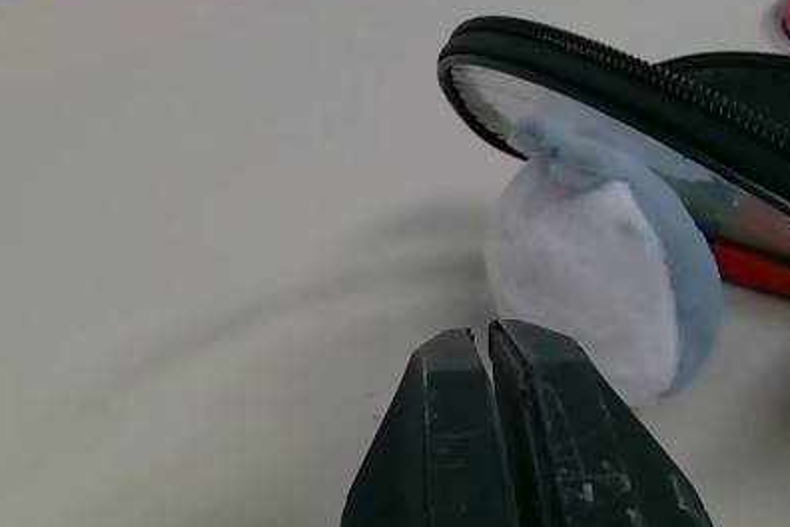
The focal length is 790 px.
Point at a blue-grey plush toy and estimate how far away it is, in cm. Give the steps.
Pixel: (597, 256)
Edge pixels: (503, 193), (715, 338)
Size in pixels = sqrt((715 - 503)^2 + (338 - 193)^2) = 257 px
Physical size ≈ 5.7 cm
Depth = focal length * physical size / size in pixels = 790 * 5.7 / 257 = 17.5 cm
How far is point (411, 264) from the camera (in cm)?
24.5
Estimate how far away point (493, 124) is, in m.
0.20
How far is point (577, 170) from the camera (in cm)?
16.3
